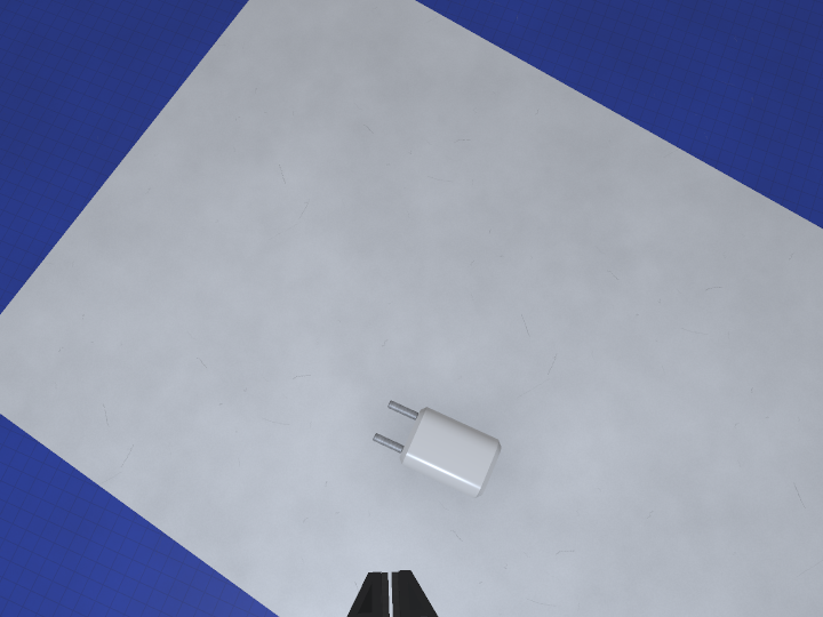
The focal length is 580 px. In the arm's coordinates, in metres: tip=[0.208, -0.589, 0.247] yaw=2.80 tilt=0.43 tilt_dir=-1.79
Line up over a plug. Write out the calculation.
Plug: at (446, 450)
Where the gripper would land: (407, 484)
Gap right in the image: about 0.021 m
Gap up in the image: about 0.018 m
Image right, in the arm's axes = (cos(yaw), sin(yaw)) = (cos(2.80), sin(2.80)) = (-0.942, 0.335)
Image up, in the arm's axes = (-sin(yaw), cos(yaw)) = (-0.335, -0.942)
Move = gap right * image right + gap up * image up = 0.021 * (-0.942, 0.335) + 0.018 * (-0.335, -0.942) = (-0.026, -0.010) m
Target = tip + move = (0.208, -0.589) + (-0.026, -0.010) = (0.182, -0.599) m
Distance to move = sqrt((-0.026)^2 + (-0.010)^2) = 0.028 m
Lined up to begin with (within 0.02 m)? 0.028 >= 0.02, so no
